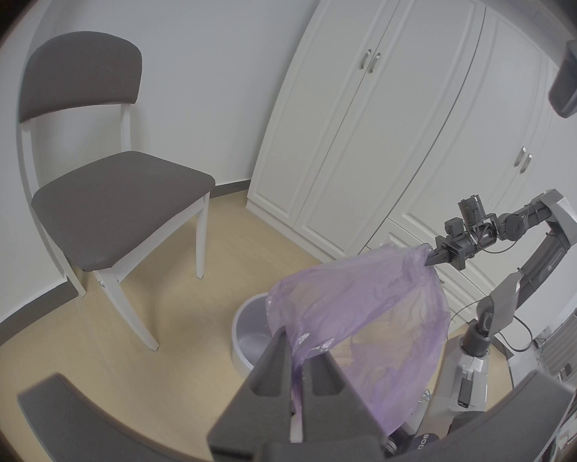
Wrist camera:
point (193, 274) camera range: 67.6 cm
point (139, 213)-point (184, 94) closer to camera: point (139, 213)
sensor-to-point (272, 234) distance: 109.4 cm
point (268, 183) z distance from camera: 104.3 cm
